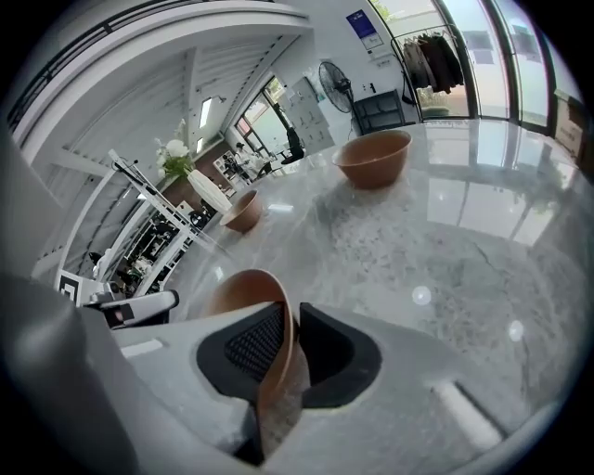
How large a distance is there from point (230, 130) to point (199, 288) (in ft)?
21.375

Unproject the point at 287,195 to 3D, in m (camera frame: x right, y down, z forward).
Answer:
(-0.015, -0.094, 0.329)

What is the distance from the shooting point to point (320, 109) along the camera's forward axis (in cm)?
203.7

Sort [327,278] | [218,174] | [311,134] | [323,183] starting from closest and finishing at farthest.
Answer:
[327,278]
[323,183]
[311,134]
[218,174]

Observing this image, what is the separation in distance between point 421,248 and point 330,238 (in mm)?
98

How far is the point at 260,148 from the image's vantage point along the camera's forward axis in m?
4.966

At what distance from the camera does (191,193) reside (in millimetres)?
5059

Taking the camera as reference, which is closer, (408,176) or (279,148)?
(408,176)

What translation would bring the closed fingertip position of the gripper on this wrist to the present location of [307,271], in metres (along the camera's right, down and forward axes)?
(0.023, -0.011, 0.048)

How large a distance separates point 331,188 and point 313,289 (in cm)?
18.1

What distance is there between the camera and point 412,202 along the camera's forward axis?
0.433 ft

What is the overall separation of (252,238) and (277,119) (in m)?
4.796

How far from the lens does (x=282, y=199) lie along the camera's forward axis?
32.6cm

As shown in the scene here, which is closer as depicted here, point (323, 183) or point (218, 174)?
point (323, 183)

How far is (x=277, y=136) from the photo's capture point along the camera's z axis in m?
4.085

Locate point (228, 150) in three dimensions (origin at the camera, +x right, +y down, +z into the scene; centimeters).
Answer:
(-276.1, -358.9, 518.1)

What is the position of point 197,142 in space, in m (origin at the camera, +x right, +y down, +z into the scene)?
(-3.135, -3.011, 3.562)

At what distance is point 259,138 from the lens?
4.689 m

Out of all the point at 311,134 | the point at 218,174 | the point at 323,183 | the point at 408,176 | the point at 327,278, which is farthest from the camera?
the point at 218,174

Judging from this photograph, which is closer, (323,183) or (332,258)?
(332,258)

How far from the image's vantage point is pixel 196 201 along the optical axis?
17.222 ft

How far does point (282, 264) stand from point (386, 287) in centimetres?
12.5

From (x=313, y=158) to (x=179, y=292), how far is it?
0.593m

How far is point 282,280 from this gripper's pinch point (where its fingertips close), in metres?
0.060

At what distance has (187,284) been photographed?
329mm

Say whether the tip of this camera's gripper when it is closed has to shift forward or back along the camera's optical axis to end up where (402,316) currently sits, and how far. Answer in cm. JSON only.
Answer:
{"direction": "back", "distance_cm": 2.8}

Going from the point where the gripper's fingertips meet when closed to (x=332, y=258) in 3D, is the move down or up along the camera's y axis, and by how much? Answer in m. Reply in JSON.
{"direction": "up", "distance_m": 0.027}
